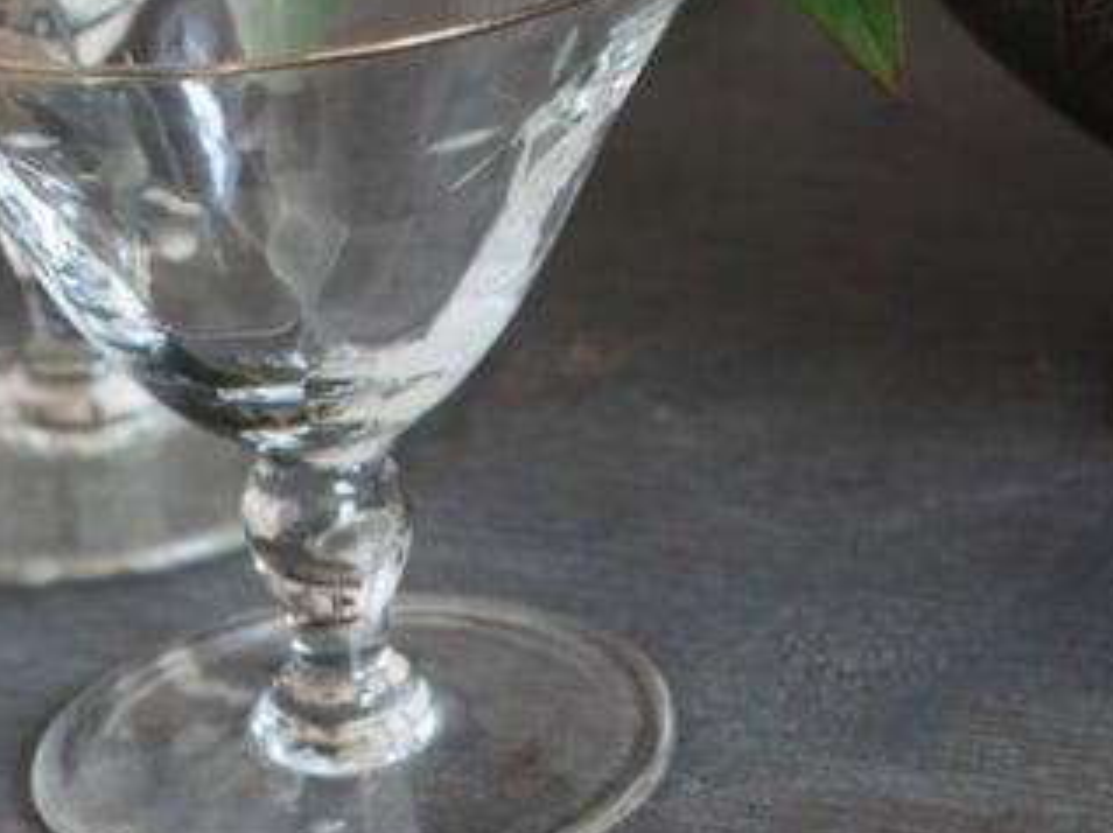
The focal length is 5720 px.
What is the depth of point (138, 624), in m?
0.651
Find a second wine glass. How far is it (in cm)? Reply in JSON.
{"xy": [306, 229], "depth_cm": 54.8}
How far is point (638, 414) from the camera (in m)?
0.676
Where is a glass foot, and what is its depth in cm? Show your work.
Position in the image: (358, 831)
Endpoints: (36, 803), (666, 729)
Size in the image = √((666 − 36)² + (803 − 729)²) = 634 px
Real size ≈ 6.7 cm
Depth = focal length × real size ÷ size in the image = 5720 × 6.7 ÷ 634 = 60.4 cm
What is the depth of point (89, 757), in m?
0.616
